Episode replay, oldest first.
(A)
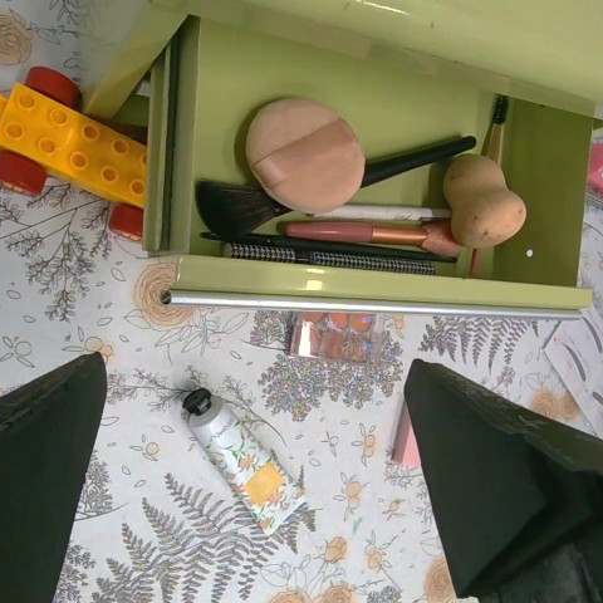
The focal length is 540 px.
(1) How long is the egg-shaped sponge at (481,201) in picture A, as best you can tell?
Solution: 53 mm
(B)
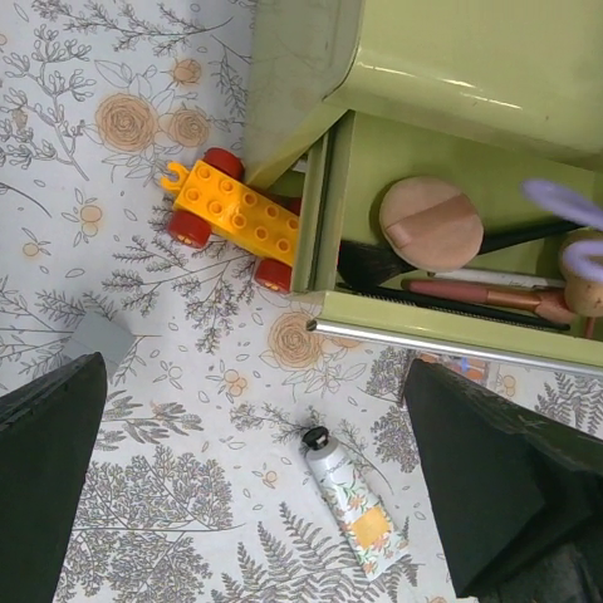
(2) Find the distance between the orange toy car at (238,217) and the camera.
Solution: 338 mm
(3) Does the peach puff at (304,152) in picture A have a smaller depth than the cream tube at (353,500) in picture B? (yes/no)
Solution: yes
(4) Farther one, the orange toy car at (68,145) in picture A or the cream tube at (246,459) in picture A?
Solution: the cream tube
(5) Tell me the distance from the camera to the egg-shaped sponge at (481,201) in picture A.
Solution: 286 mm
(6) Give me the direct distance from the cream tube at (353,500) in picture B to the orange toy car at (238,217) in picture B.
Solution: 199 mm
